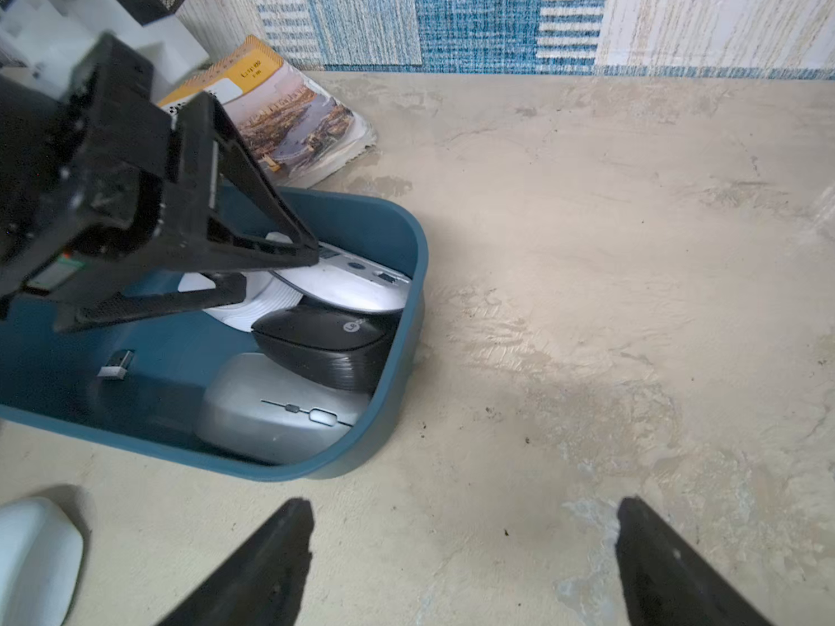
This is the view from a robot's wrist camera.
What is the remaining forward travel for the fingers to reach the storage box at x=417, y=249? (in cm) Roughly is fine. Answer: About 16 centimeters.
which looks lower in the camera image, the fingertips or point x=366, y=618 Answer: Point x=366, y=618.
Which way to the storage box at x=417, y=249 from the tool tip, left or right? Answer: Left.
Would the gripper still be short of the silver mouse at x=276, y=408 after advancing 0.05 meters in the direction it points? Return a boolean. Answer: True
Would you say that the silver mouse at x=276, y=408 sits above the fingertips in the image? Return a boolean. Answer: True.
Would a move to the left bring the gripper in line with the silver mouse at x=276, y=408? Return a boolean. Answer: True
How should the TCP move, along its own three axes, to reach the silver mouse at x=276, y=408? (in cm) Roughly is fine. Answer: 11 centimeters to the left / 6 centimeters down / 11 centimeters forward.
